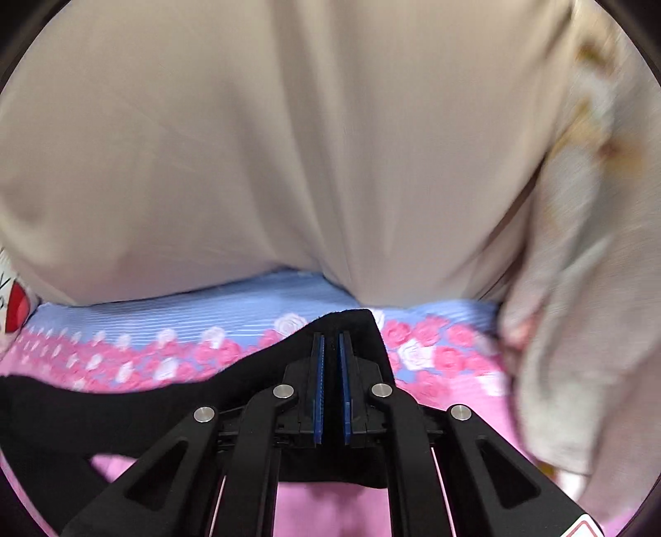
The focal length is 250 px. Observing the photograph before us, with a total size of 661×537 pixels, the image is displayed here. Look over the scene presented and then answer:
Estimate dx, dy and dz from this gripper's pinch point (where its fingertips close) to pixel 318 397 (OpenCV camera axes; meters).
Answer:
(-0.005, 0.002, -0.053)

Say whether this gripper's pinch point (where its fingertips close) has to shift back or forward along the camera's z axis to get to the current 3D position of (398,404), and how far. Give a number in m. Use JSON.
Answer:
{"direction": "back", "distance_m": 0.061}

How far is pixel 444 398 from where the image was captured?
18.9cm

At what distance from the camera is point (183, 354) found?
26.2 cm

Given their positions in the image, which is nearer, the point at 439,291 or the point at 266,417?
the point at 266,417

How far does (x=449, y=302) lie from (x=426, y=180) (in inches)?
5.86

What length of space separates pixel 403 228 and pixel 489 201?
8.6cm

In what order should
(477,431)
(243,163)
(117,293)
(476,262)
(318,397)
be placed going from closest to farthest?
(477,431) → (318,397) → (243,163) → (476,262) → (117,293)

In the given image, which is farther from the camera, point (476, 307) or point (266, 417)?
point (476, 307)

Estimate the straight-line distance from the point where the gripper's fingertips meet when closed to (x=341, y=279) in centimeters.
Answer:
17.1

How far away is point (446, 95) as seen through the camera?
5.29 inches

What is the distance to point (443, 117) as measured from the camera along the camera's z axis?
0.481 feet

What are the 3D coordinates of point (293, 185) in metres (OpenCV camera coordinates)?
(-0.034, -0.081, 0.214)

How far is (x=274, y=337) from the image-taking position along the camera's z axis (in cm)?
27.3

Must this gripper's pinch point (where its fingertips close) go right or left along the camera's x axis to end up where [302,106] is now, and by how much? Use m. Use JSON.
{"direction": "left", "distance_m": 0.022}

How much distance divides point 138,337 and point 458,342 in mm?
422

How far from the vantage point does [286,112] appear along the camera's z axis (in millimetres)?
158

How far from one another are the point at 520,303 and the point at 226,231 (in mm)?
298

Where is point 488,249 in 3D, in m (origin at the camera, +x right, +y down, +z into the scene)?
(0.159, -0.028, 0.223)

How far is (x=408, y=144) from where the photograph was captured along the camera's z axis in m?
0.167

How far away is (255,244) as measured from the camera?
286mm

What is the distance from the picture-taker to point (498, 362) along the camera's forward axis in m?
0.202

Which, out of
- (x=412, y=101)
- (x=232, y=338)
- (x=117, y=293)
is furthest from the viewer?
(x=117, y=293)

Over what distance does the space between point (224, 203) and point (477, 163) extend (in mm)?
231

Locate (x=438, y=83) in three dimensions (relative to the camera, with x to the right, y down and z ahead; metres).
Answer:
(0.075, -0.136, 0.130)

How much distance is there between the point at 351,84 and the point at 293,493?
0.299 m

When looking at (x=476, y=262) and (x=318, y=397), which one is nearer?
(x=318, y=397)
